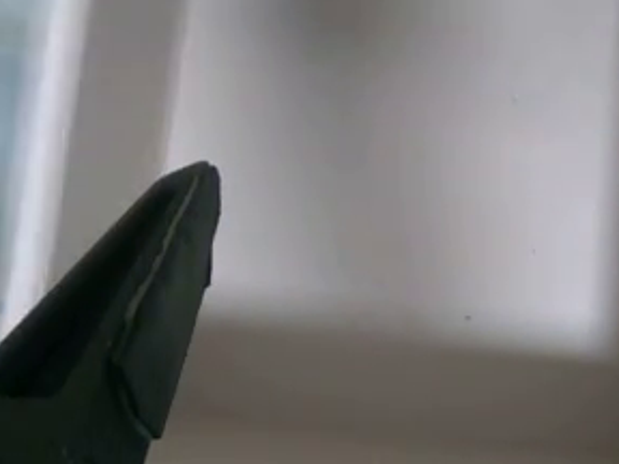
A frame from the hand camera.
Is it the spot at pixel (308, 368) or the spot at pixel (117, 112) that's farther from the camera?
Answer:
the spot at pixel (308, 368)
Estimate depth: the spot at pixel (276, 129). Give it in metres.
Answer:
0.488 m
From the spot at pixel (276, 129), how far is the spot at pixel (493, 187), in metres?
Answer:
0.154 m
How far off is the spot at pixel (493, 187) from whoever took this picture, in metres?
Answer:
0.473 m
